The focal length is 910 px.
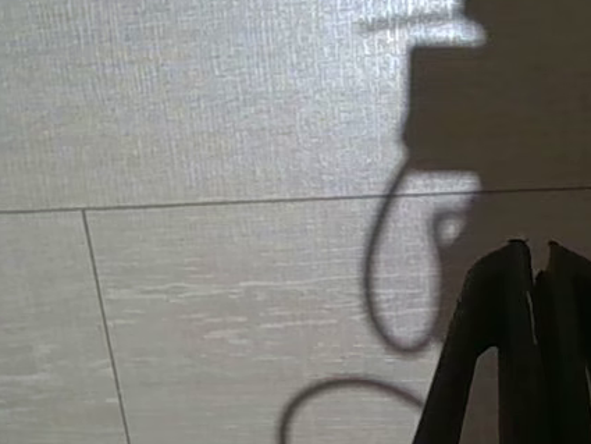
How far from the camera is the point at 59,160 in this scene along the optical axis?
479 mm

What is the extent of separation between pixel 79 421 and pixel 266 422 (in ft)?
0.342

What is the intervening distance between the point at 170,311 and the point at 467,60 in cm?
20.1

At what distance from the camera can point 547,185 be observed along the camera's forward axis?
0.436 m

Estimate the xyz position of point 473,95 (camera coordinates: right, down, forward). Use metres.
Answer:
(0.086, -0.060, 0.431)

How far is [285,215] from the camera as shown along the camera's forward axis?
1.525 ft

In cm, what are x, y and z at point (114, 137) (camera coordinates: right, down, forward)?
(-8.5, -4.0, 47.0)

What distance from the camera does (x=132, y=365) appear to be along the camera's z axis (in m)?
0.504

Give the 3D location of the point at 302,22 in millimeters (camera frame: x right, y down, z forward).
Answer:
(5, -92, 437)

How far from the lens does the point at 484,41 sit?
1.390 ft

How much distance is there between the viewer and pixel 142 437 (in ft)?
1.695

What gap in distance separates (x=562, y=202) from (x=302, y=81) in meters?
0.139

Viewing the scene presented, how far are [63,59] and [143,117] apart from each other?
0.045m

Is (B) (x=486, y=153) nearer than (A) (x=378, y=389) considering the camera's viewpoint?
Yes

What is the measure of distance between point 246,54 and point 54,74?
0.094 meters

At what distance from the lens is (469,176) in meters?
0.442

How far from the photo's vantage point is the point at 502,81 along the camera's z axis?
1.400 ft

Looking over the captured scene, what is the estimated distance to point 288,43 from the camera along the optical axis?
441 millimetres

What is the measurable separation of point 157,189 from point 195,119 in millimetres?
42
